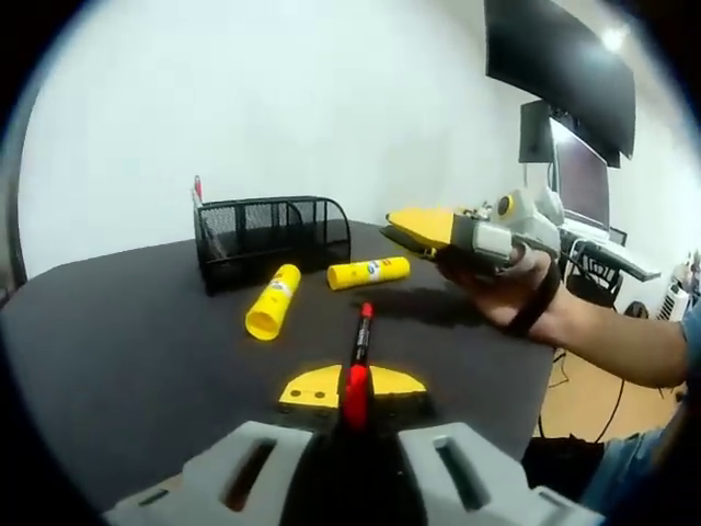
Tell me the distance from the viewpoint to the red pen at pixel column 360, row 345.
~17.0 cm
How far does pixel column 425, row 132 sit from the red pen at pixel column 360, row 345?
~114.4 cm
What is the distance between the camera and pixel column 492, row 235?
~15.6 cm
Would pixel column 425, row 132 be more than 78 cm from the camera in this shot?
Yep
